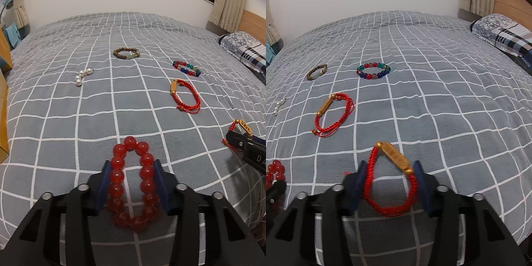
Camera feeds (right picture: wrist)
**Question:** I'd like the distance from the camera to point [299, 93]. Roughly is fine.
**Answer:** That's 19 centimetres.

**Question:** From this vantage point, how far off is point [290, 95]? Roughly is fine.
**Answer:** Its depth is about 20 centimetres.

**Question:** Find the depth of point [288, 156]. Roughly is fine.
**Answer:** 12 centimetres or so.

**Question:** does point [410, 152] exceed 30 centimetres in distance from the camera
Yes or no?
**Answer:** No.

